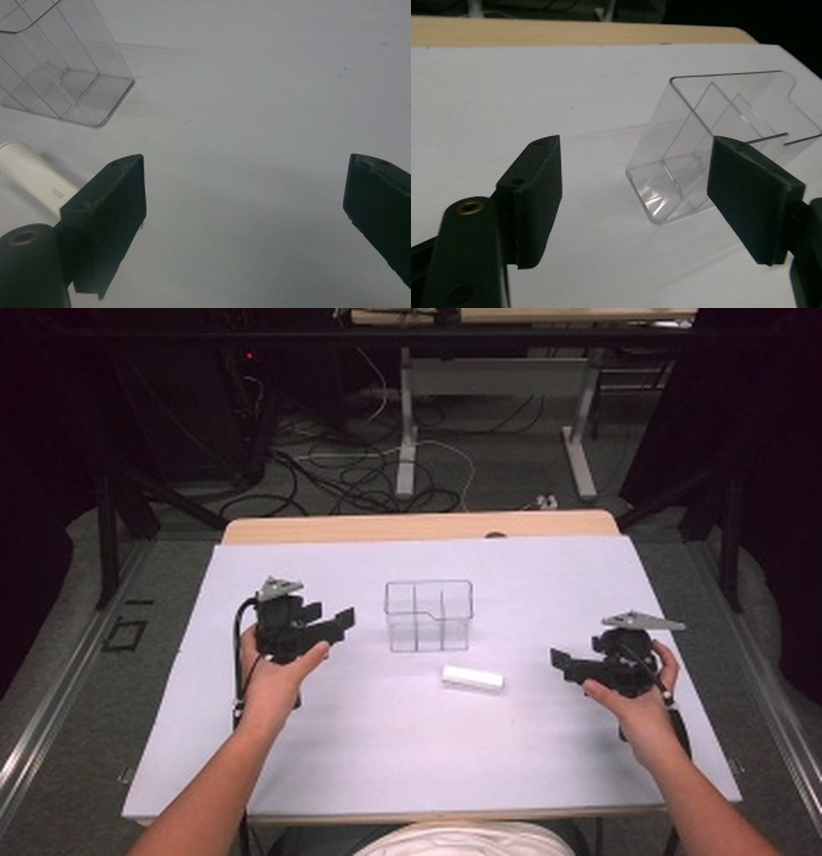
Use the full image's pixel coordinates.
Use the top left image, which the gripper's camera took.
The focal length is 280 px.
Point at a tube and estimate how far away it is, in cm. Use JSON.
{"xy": [27, 173], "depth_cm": 18.1}
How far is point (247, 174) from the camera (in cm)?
17.9
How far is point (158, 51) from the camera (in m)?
0.27
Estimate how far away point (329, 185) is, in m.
0.17
